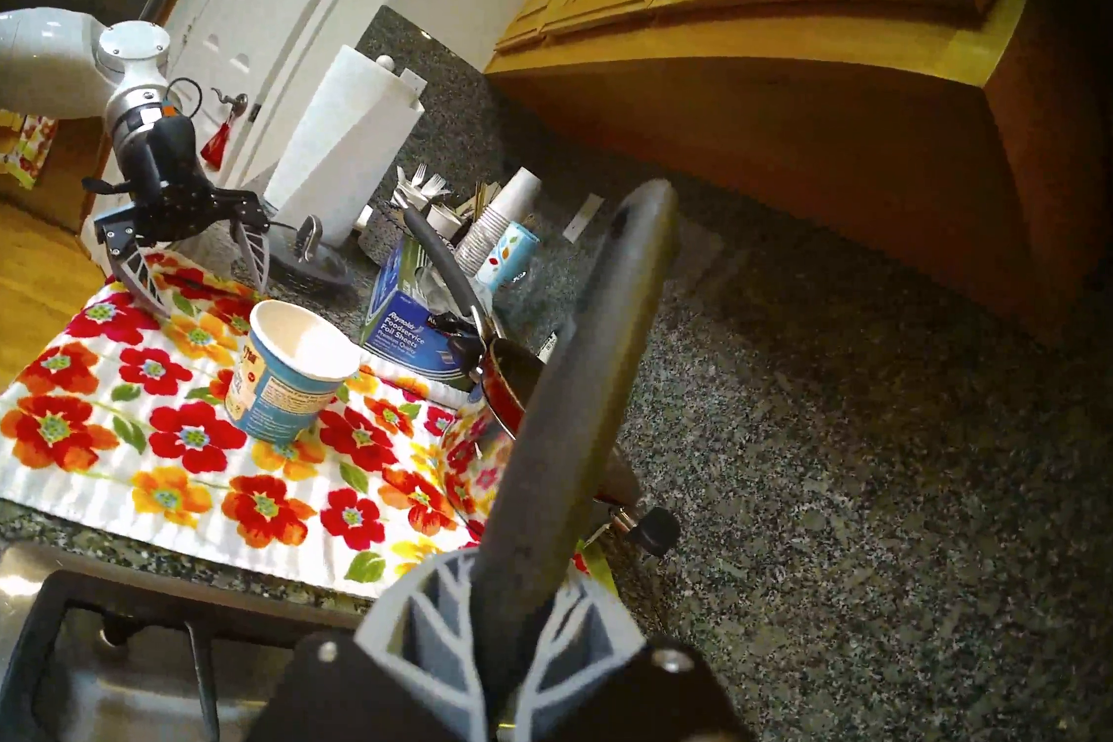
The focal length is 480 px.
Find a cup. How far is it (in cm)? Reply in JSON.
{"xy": [301, 379], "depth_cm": 33.8}
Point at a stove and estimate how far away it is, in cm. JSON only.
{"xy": [104, 691], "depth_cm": 18.8}
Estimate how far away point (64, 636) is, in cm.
17.8
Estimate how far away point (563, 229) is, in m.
1.093
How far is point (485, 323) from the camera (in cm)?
48.0
